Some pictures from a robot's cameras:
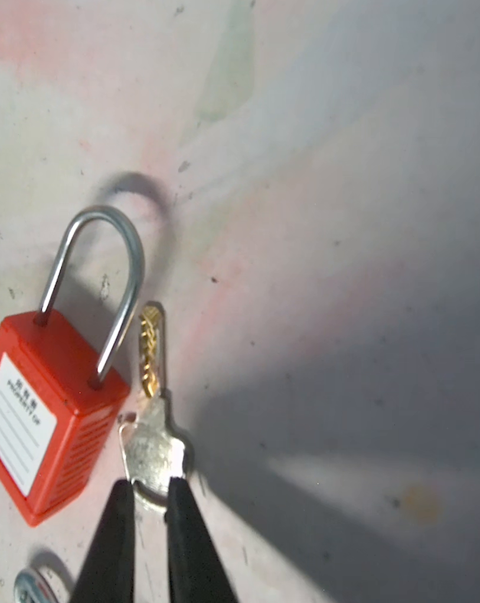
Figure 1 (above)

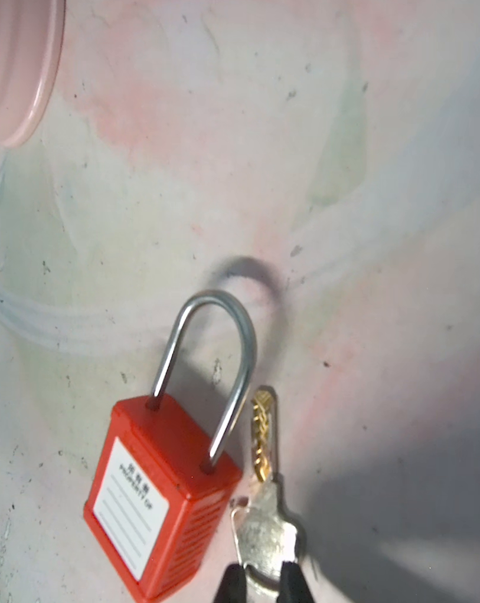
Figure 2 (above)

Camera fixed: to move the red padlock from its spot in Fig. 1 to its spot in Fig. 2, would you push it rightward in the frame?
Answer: yes
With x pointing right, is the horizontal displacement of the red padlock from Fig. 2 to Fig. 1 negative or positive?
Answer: negative
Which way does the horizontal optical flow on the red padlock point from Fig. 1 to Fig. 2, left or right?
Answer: right
